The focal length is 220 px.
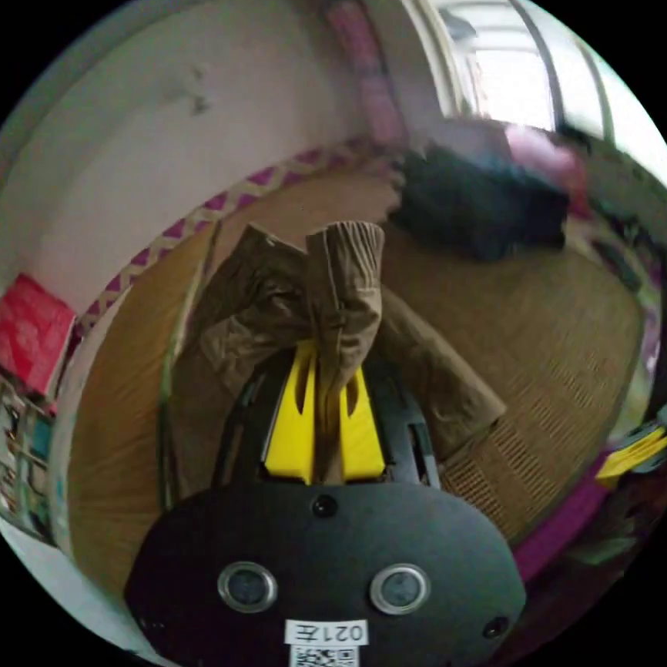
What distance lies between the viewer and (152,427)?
32.7 cm

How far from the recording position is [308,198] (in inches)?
37.91

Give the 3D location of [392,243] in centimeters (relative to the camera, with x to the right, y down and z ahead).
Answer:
(14.1, -21.7, 48.5)

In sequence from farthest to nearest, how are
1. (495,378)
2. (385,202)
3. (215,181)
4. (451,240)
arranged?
(215,181) → (385,202) → (451,240) → (495,378)

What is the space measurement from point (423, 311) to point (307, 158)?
1718 mm

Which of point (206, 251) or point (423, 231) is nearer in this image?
point (423, 231)

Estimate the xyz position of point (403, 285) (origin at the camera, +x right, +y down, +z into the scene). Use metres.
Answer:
(0.131, -0.090, 0.388)

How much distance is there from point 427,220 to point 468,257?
134mm

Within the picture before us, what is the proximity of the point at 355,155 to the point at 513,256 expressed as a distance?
1725mm

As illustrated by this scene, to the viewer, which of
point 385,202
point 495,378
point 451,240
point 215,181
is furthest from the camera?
point 215,181

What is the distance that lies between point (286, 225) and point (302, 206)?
0.20 meters

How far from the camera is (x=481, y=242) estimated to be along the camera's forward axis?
35.7cm

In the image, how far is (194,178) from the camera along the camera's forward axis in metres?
1.14

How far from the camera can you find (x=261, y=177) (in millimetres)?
1341

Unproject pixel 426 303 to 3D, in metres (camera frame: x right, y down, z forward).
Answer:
(0.158, -0.051, 0.348)

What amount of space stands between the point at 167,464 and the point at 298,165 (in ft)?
6.20

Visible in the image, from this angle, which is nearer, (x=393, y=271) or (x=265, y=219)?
(x=393, y=271)

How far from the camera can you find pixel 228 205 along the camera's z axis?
1.36m

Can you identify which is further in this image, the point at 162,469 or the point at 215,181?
the point at 215,181

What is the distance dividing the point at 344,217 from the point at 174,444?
30.68 inches

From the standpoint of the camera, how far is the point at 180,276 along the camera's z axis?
83.9cm

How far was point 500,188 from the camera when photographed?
307 mm

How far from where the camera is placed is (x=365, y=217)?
2.117 ft
